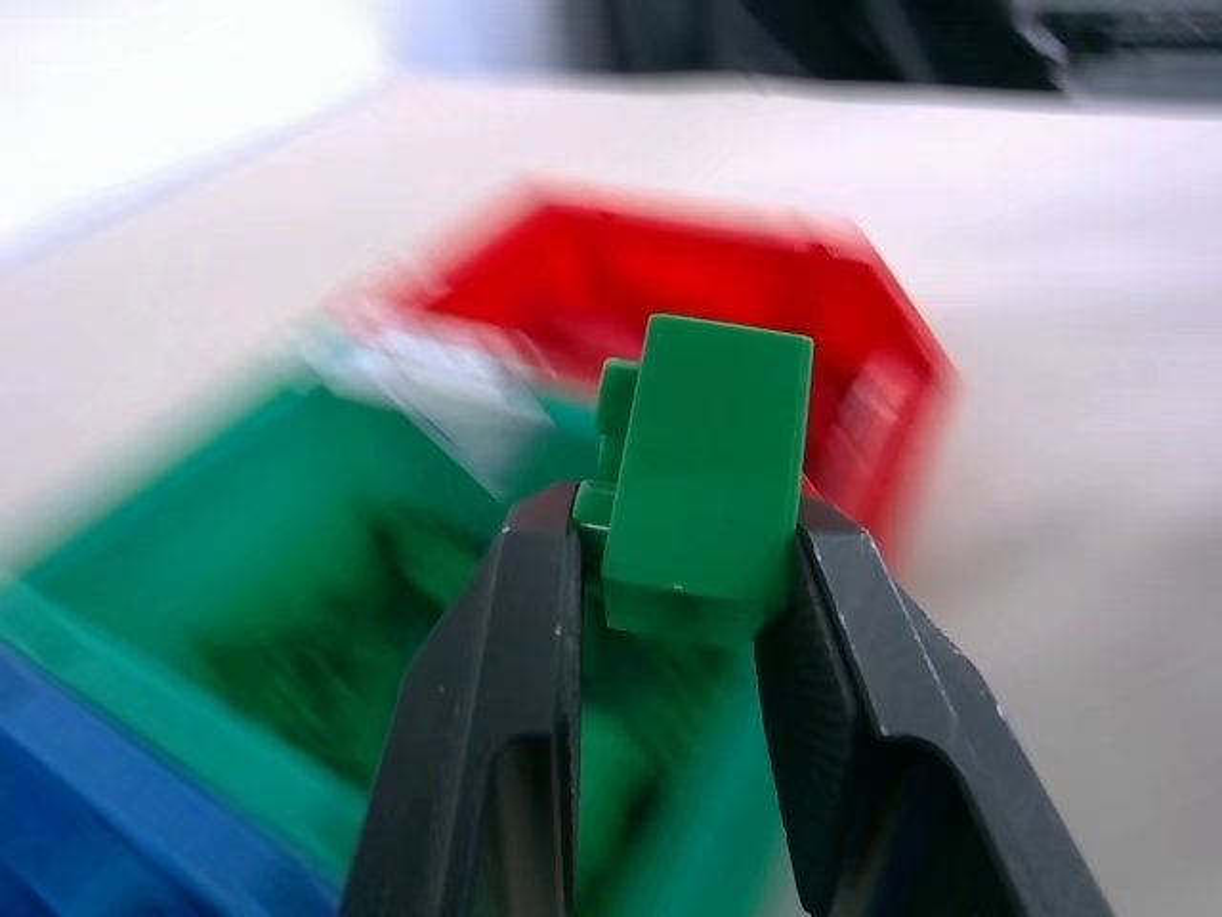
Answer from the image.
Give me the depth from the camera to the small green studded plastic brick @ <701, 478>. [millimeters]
Roughly 82 millimeters
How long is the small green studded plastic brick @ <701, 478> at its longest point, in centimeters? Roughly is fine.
Roughly 4 centimeters
